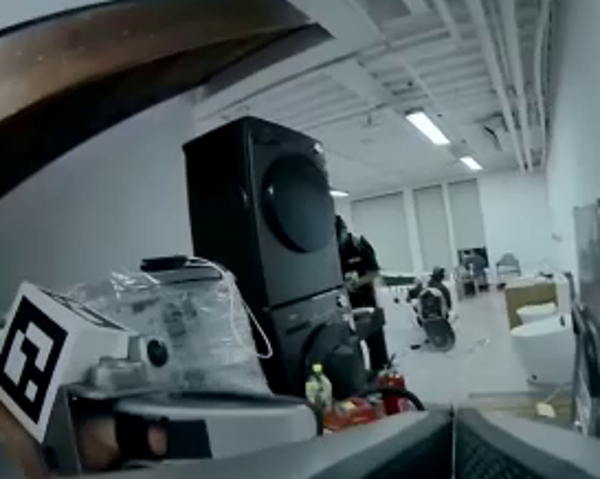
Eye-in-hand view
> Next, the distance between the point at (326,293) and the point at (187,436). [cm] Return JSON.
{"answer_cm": 160.9}
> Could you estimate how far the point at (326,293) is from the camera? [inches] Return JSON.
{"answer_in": 69.2}
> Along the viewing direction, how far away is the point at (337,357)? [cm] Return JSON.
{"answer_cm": 173.0}
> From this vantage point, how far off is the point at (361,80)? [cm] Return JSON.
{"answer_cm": 257.2}
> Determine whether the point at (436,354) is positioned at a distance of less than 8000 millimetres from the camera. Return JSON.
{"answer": true}
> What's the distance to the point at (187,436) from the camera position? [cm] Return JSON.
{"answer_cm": 17.0}
